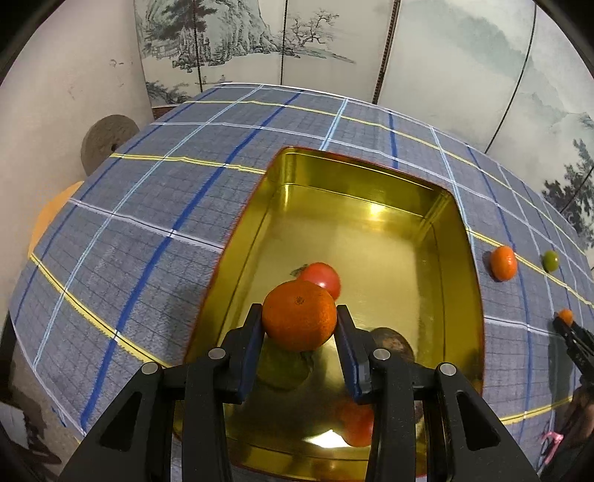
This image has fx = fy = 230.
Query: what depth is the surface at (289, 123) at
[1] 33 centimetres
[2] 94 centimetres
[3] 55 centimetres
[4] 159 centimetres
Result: [1] 33 centimetres
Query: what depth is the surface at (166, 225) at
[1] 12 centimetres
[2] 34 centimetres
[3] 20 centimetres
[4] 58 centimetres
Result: [3] 20 centimetres
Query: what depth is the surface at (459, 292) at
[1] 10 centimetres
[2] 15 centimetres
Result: [2] 15 centimetres
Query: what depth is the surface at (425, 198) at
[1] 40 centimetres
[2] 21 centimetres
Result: [2] 21 centimetres
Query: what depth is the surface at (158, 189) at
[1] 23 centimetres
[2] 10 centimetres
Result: [1] 23 centimetres
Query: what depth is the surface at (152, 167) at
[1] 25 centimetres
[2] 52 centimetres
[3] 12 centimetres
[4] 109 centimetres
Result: [1] 25 centimetres
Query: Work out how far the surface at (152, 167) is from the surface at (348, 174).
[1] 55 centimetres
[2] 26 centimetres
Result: [2] 26 centimetres
